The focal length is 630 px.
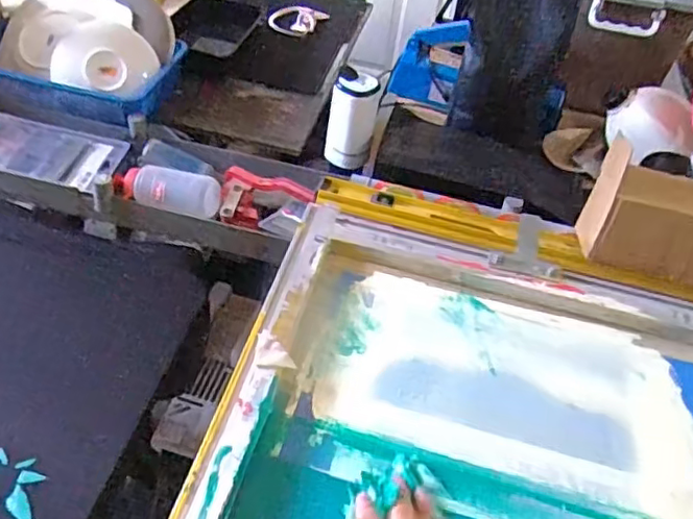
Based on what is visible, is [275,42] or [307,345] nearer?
[307,345]

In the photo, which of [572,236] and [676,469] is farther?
[572,236]

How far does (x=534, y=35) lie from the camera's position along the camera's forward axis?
3.131 ft

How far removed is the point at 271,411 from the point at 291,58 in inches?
32.07

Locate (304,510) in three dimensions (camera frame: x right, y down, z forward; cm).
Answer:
(-3.7, 22.1, 55.4)

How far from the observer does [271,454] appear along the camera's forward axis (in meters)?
0.586

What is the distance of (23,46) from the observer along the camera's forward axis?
101.6 centimetres

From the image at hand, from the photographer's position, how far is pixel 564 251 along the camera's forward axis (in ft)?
2.641

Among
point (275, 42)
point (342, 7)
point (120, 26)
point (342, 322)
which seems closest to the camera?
point (342, 322)

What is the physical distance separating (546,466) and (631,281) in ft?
0.982

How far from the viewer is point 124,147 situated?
931 millimetres

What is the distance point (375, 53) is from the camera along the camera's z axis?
2.352 m

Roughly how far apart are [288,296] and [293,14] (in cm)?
87.2

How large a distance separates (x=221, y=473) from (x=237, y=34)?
923 mm

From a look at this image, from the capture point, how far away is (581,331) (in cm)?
71.6

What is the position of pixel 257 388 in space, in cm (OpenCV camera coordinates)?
(-8.6, 12.4, 60.6)

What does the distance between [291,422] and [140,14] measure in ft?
2.591

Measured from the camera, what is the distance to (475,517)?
0.570 m

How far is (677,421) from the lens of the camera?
654mm

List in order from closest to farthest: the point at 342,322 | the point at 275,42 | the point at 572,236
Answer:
the point at 342,322 < the point at 572,236 < the point at 275,42

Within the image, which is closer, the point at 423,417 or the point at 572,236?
the point at 423,417

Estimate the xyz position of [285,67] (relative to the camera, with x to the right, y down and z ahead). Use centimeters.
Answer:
(-11.7, -36.8, 120.5)

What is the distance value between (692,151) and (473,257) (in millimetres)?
410
